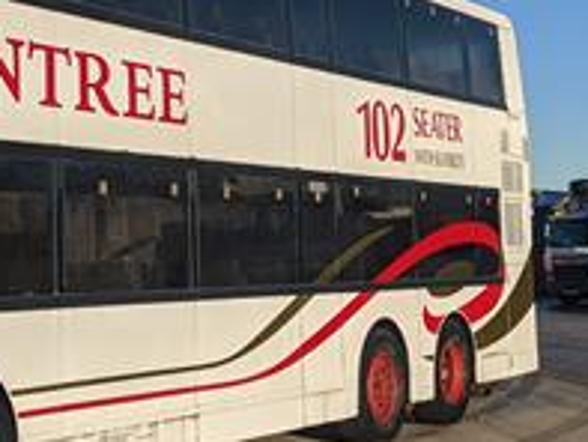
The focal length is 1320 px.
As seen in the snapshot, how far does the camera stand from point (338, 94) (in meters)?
11.9

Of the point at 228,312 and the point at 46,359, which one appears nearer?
the point at 46,359

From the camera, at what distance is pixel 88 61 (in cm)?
870

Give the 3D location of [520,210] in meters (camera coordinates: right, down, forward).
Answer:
(2.56, -0.13, 15.88)

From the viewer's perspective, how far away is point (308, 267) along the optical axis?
37.3 feet

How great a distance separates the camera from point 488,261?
49.2ft

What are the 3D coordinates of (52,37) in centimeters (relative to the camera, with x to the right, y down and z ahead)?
(-155, -119, 843)

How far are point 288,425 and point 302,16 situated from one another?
3461 mm

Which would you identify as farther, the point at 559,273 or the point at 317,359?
the point at 559,273

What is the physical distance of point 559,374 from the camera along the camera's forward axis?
20301 millimetres

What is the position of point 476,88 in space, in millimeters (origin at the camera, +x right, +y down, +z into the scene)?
(1941, -1448, 14859)

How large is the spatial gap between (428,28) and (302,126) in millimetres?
3093

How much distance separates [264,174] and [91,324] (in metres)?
2.56

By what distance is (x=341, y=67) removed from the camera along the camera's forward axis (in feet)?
39.5

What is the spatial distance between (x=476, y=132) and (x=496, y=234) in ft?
4.04

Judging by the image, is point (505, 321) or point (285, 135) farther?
point (505, 321)

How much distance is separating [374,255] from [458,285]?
2013 mm

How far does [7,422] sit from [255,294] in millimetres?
3074

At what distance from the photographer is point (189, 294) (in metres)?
9.74

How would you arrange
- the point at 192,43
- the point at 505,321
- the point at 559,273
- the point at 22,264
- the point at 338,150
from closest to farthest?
the point at 22,264 < the point at 192,43 < the point at 338,150 < the point at 505,321 < the point at 559,273

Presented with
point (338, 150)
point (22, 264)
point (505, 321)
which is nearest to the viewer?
point (22, 264)

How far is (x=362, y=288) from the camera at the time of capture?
481 inches

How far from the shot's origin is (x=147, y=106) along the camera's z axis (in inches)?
366
